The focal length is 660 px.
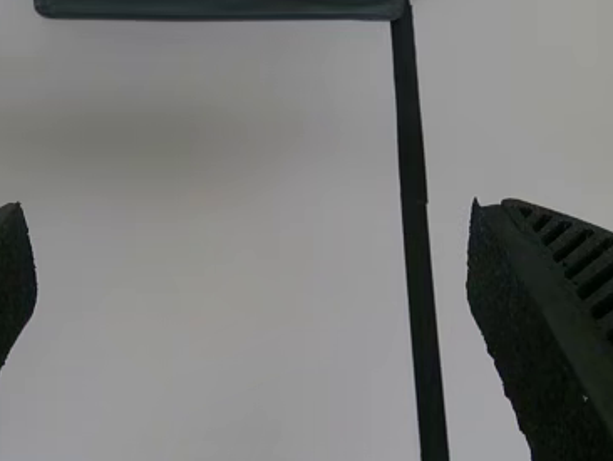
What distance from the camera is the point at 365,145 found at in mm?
488

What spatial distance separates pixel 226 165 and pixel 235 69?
0.083m

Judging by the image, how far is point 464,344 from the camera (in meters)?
0.441

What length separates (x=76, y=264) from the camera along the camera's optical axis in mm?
443

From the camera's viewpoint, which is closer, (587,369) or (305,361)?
(587,369)

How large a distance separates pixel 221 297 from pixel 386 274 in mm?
112

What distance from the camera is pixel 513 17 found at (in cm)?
53.9

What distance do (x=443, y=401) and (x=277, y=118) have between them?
9.07 inches

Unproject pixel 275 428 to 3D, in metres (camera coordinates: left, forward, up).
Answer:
(0.019, 0.415, -0.121)

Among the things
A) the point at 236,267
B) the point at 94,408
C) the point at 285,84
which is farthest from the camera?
the point at 285,84

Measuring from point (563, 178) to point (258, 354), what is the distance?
0.846 ft

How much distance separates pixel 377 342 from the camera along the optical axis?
0.438 m

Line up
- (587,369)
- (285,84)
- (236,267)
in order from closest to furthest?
1. (587,369)
2. (236,267)
3. (285,84)

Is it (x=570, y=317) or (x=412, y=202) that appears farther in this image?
(x=412, y=202)

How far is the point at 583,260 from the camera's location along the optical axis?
95 mm

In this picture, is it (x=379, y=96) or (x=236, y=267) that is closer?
(x=236, y=267)

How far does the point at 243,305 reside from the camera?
44.0 cm

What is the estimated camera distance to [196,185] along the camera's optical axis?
469 mm

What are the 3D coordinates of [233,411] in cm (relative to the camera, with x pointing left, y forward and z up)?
(4.5, 41.7, -11.2)

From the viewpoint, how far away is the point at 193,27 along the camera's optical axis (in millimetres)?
516

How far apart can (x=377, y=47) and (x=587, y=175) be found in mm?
187

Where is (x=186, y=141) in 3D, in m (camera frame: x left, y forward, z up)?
(0.088, 0.481, 0.065)

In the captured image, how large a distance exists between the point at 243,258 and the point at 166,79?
0.157m
